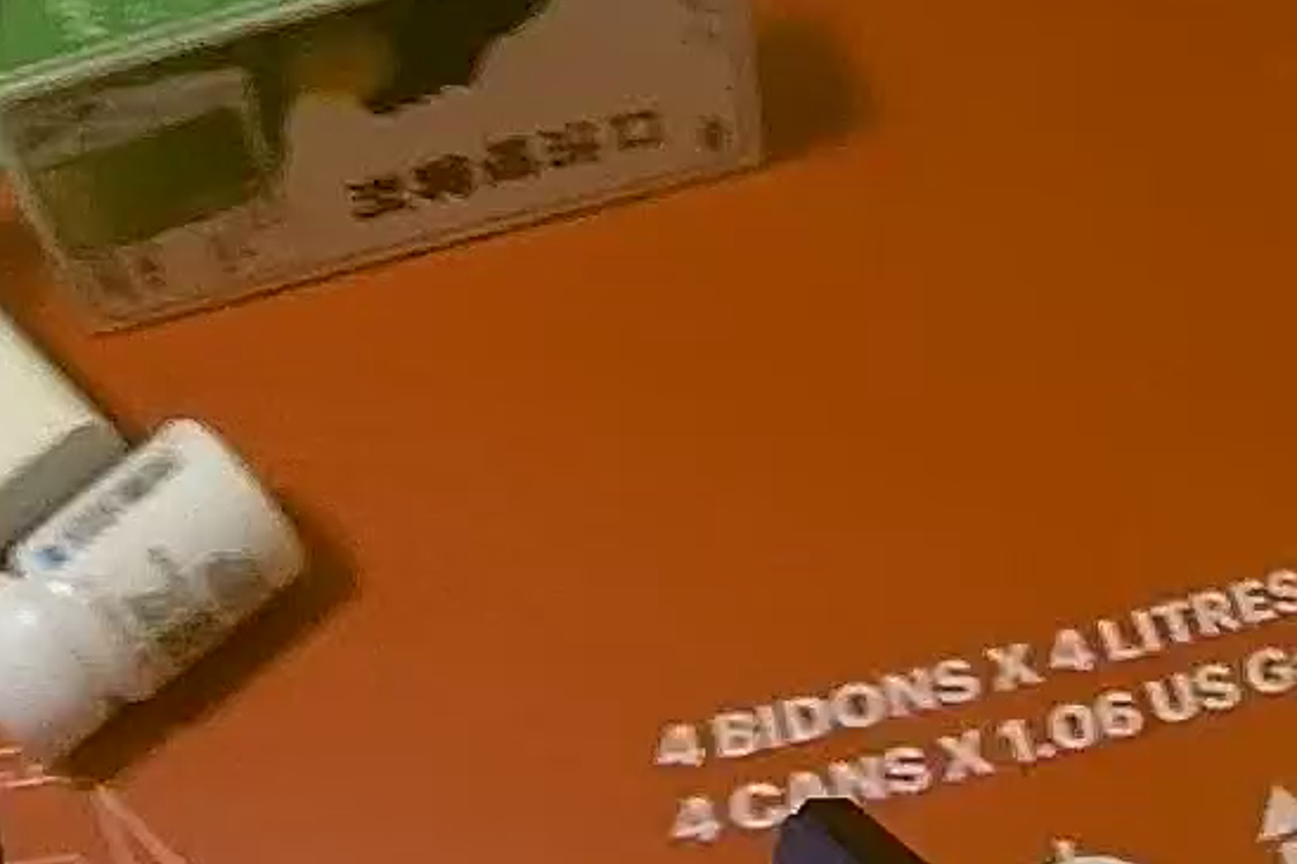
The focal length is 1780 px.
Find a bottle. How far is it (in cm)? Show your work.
Pixel: (124, 581)
Endpoints: (55, 517), (184, 672)
Size in the image = √((184 - 55)² + (672 - 517)²) = 202 px
Actual size ≈ 2.7 cm
Depth = focal length · actual size / size in the image = 1780 · 2.7 / 202 = 23.8 cm
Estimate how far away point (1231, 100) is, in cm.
27.3
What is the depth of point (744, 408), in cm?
25.8
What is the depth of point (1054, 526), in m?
0.235
